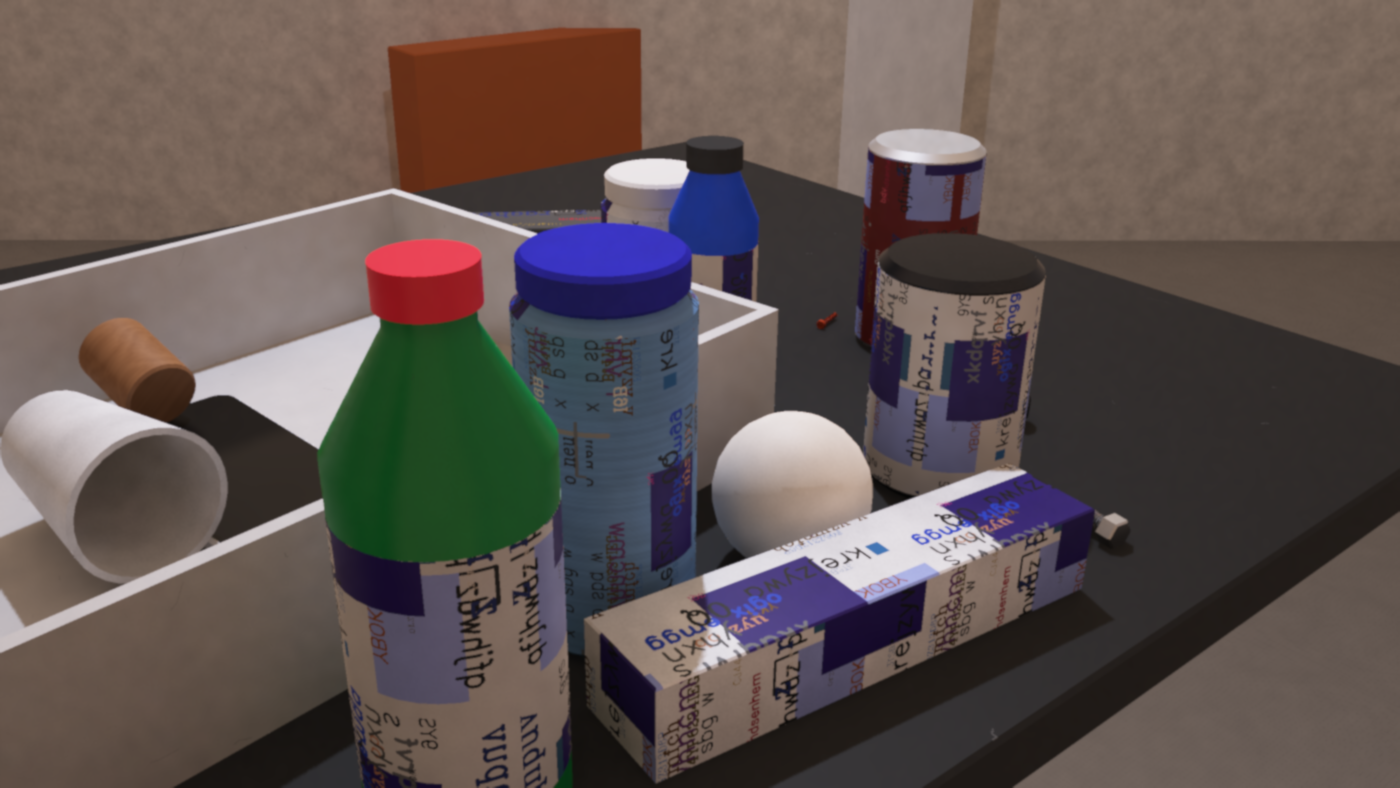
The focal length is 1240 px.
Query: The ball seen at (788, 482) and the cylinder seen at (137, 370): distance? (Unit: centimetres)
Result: about 32.4 cm
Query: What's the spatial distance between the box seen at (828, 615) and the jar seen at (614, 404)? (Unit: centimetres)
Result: about 10.4 cm
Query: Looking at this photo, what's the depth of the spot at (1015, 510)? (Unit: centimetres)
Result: about 49.2 cm
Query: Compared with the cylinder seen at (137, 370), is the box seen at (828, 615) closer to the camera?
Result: yes
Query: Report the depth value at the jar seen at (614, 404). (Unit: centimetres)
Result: about 41.3 cm
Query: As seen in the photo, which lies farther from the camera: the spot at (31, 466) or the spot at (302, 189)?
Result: the spot at (302, 189)
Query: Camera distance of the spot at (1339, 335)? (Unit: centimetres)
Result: about 326.3 cm
